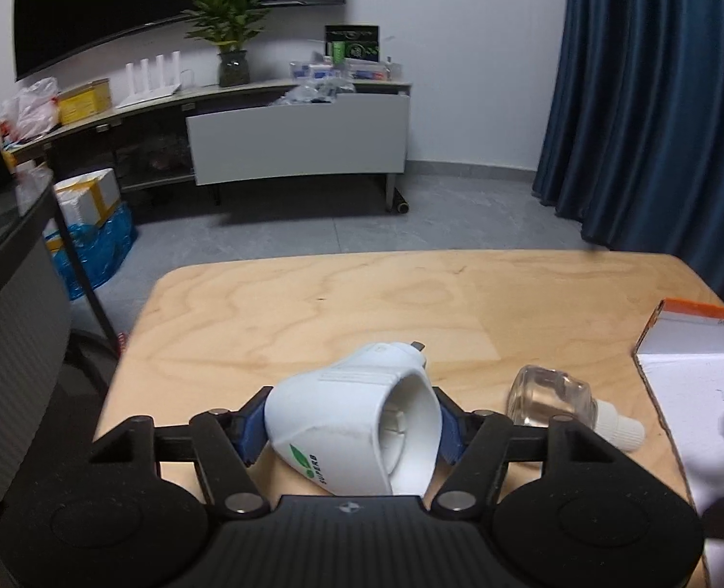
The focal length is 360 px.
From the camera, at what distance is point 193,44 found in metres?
0.935

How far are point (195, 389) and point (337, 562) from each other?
153 mm

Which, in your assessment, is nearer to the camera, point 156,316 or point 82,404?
point 156,316

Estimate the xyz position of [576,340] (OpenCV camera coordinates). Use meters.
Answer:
(0.144, 0.029, 0.210)

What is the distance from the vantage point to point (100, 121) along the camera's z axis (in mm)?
780

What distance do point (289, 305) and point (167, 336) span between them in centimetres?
8.1

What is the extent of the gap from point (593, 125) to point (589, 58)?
0.879 feet

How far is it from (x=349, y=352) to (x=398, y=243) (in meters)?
0.853

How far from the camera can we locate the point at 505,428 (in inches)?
3.50

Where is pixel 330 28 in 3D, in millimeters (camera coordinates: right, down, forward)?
(-100, -905, 980)

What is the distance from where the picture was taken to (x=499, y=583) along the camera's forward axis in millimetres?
36

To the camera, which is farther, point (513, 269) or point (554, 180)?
point (554, 180)

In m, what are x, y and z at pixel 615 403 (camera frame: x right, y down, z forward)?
(0.151, 0.062, 0.169)

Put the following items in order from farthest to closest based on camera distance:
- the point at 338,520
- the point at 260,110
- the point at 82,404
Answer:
the point at 260,110 > the point at 82,404 > the point at 338,520

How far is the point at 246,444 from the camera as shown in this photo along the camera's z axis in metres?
0.101

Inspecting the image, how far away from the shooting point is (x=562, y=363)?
194 millimetres

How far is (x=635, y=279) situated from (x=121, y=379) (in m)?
0.425

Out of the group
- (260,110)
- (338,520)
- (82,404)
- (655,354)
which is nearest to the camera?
(338,520)

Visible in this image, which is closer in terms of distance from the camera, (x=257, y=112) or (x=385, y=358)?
(x=385, y=358)

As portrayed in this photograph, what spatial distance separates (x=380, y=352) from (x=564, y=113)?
144.0 centimetres

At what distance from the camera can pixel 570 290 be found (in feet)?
0.833

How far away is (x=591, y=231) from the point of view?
43.79 inches

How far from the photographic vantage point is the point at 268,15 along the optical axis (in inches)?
37.67
